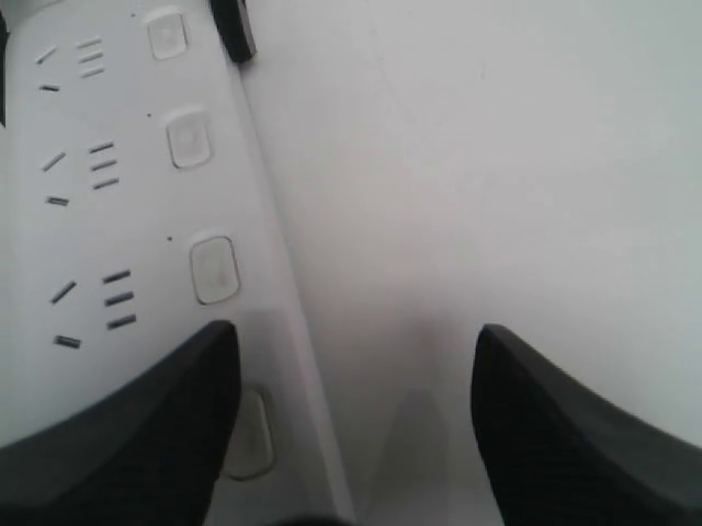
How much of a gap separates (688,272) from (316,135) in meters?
0.118

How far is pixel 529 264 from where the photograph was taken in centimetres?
15.7

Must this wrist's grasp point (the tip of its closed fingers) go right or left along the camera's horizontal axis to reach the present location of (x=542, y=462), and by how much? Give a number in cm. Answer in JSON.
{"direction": "right", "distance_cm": 2.8}

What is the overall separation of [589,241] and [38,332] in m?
0.151

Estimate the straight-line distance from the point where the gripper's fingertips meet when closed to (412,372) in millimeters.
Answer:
34

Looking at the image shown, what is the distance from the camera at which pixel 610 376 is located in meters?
0.143

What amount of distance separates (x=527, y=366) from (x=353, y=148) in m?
0.104

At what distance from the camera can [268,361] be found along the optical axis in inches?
5.12

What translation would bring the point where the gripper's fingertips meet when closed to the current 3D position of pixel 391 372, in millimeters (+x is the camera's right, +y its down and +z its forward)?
(10, 3, 31)

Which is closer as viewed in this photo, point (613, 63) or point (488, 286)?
point (488, 286)

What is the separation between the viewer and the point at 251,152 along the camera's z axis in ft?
0.531

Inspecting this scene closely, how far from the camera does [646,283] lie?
0.493 feet

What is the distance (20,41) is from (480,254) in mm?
165

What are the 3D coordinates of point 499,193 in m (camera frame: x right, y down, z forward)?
(0.046, -0.015, 0.167)

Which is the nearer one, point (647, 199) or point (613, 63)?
point (647, 199)

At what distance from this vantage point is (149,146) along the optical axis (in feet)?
0.517

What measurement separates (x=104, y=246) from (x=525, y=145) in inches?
5.07

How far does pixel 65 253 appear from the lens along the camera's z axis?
14.7cm

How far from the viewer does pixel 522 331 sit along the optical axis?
0.150 m

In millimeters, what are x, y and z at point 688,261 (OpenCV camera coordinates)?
(93, 6, 151)

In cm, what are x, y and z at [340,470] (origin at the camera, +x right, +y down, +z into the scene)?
(-0.2, 5.8, 13.8)

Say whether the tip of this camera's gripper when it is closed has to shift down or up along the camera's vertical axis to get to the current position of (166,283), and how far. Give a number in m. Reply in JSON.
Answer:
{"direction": "up", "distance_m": 0.023}

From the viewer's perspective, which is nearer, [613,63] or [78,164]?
[78,164]

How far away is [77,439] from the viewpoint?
0.228 ft

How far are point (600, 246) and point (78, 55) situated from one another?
171 mm
